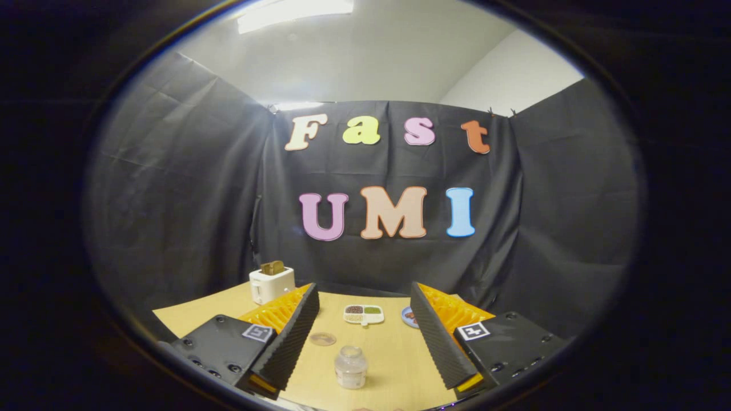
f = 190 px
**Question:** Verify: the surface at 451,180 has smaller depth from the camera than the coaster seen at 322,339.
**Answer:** No

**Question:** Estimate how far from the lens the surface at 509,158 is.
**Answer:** 842 millimeters

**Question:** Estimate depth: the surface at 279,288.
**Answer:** 646 millimeters

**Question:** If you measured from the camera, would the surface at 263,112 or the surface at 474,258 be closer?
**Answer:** The surface at 474,258

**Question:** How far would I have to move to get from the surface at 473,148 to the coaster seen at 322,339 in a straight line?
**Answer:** 1281 millimeters

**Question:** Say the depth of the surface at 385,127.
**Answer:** 1035 millimeters

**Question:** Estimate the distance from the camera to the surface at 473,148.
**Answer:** 936 millimeters

